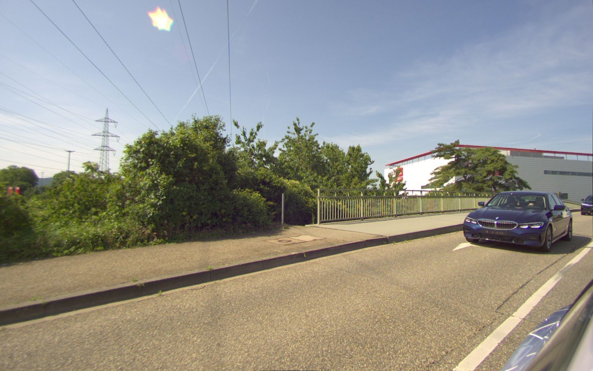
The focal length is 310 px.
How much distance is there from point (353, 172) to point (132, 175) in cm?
1629

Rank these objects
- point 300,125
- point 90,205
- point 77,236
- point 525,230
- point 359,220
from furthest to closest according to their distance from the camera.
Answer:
point 300,125 > point 359,220 > point 90,205 > point 525,230 > point 77,236

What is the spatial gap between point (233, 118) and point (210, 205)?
820 centimetres

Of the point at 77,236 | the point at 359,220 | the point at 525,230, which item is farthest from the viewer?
the point at 359,220

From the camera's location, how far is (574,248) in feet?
25.1

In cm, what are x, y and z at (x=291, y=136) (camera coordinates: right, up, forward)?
(-11, 333, 2318)

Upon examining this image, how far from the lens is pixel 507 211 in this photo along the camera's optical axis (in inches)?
298

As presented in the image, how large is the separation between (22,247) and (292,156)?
44.5 feet

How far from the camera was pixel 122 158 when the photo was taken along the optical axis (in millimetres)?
7739

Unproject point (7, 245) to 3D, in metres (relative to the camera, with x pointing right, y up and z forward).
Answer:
(-5.14, -1.11, 5.54)

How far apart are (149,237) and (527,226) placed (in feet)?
29.0

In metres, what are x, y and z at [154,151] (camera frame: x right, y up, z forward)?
(-3.41, 0.73, 7.55)

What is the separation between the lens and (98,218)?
24.0 ft

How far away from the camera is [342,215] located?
37.7 ft

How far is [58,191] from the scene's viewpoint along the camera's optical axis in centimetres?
804

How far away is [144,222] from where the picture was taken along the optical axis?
7235 mm

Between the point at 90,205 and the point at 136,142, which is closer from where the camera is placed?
the point at 136,142

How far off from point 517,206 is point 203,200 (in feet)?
27.2

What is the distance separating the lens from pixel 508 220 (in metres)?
7.46

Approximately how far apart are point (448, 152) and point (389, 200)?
31.6 m

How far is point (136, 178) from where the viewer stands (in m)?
7.93

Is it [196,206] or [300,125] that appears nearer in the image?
[196,206]

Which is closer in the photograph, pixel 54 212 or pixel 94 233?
pixel 94 233
